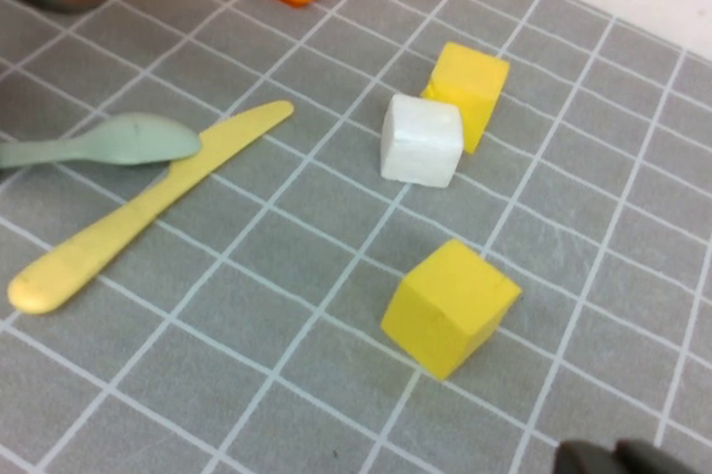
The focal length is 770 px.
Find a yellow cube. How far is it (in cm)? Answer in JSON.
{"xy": [451, 301], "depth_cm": 29.9}
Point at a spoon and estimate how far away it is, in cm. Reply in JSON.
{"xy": [129, 138], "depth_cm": 36.0}
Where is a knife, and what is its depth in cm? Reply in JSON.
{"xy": [59, 273], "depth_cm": 30.7}
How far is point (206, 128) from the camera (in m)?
0.383
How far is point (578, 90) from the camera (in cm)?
45.9
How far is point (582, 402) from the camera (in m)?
0.326
